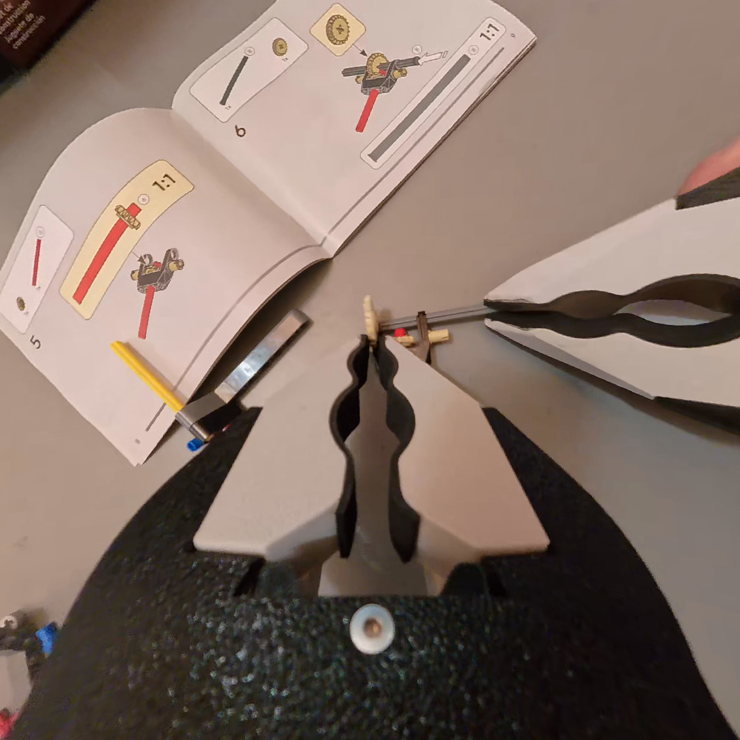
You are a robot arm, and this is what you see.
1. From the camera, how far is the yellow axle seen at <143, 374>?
14.7 centimeters
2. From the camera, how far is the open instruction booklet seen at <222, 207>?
15.3 centimeters
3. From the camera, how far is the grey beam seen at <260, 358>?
15.7 centimeters
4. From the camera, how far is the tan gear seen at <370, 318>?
14.9 centimeters
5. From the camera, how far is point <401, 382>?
10.6 centimeters
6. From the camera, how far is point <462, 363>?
16.0 centimeters
